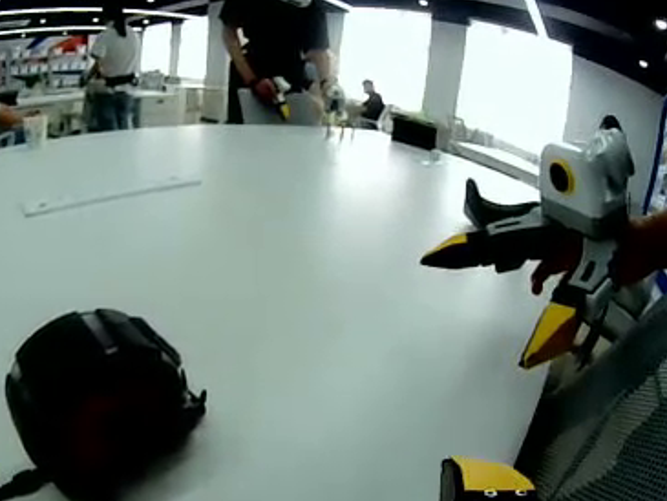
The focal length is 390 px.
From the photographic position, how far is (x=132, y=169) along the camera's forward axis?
0.654 metres

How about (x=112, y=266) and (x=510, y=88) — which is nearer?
(x=112, y=266)

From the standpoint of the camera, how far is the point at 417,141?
5.871ft

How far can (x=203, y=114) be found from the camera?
537.7cm

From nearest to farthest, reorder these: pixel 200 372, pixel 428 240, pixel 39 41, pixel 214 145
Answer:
pixel 200 372 → pixel 428 240 → pixel 214 145 → pixel 39 41

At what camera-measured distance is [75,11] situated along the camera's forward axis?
170.72 inches

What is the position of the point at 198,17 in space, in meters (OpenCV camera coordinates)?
(-1.980, -4.027, 5.402)

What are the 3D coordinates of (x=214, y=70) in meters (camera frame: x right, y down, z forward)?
(-1.711, -2.910, 5.463)

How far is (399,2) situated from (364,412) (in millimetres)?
6055

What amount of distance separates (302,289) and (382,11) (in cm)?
603.3

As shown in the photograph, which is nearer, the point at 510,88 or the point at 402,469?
the point at 402,469

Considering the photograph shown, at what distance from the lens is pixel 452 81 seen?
4888 mm

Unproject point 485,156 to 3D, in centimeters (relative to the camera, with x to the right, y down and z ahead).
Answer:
(106.6, -64.0, 245.5)

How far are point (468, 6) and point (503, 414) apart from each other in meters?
5.741

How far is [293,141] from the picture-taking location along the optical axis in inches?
48.24

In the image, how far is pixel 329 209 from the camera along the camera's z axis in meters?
0.630

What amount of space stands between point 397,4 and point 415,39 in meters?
0.615

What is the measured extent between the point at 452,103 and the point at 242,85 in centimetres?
433.9

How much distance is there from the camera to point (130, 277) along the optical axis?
12.88 inches

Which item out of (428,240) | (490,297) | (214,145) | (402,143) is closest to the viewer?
(490,297)

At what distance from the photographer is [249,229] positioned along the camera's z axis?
0.486 meters

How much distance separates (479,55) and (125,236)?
5.507m

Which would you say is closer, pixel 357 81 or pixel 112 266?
pixel 112 266
